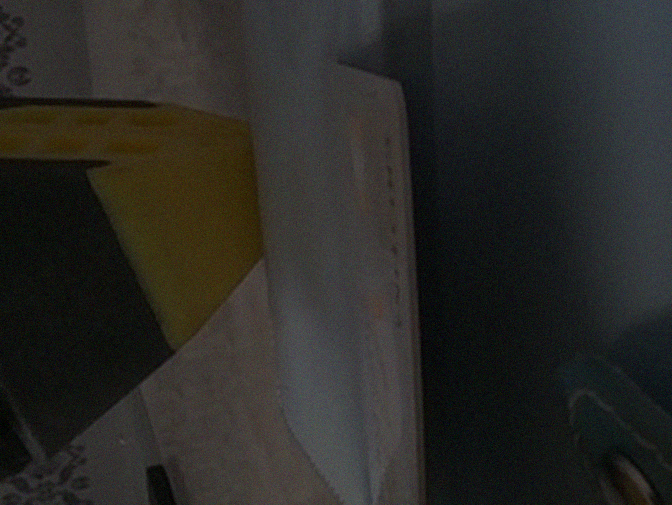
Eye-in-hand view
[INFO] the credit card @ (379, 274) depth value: 100 millimeters
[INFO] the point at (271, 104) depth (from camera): 153 millimeters
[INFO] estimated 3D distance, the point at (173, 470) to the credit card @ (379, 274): 429 millimeters
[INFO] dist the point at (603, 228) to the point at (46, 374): 117 millimeters
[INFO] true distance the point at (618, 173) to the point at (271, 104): 83 millimeters
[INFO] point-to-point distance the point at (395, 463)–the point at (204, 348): 254 millimeters
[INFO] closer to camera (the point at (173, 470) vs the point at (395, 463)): the point at (395, 463)
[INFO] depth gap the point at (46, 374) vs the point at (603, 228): 87 millimeters
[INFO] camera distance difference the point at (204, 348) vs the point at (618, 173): 269 millimeters
